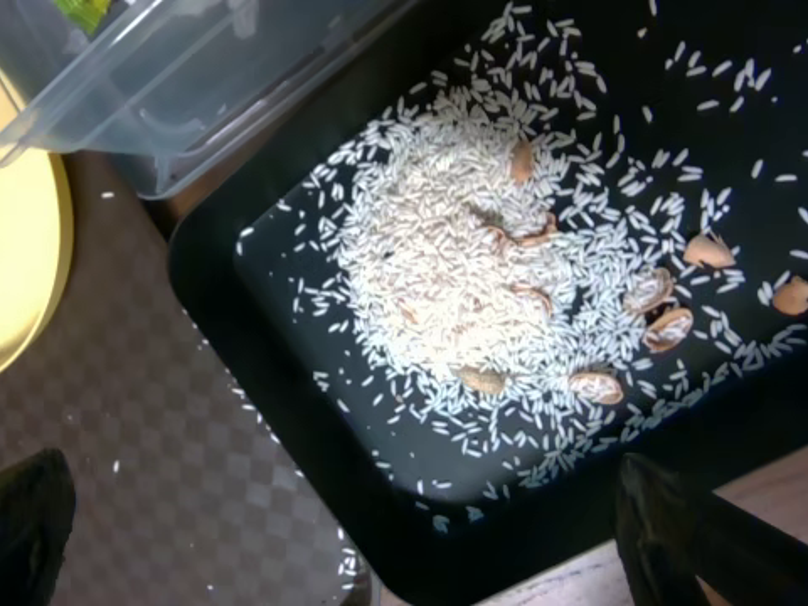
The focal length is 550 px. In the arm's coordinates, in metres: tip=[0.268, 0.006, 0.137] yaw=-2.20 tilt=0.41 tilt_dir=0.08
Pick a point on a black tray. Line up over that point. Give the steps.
Black tray: at (768, 413)
Spot straight below the gripper: (428, 343)
Gap right in the image: about 0.119 m
Gap up in the image: about -0.014 m
Image right, in the arm's axes = (cos(yaw), sin(yaw)) = (cos(-2.20), sin(-2.20)) = (-0.589, -0.808)
Image up, in the arm's axes = (-sin(yaw), cos(yaw)) = (0.808, -0.589)
Move = gap right * image right + gap up * image up = 0.119 * (-0.589, -0.808) + (-0.014) * (0.808, -0.589) = (-0.081, -0.088) m
New position = tip + move = (0.268, 0.006) + (-0.081, -0.088) = (0.187, -0.082) m
Length of the move = sqrt((-0.081)^2 + (-0.088)^2) = 0.120 m
Lined up to begin with (within 0.02 m)? 0.120 >= 0.02, so no
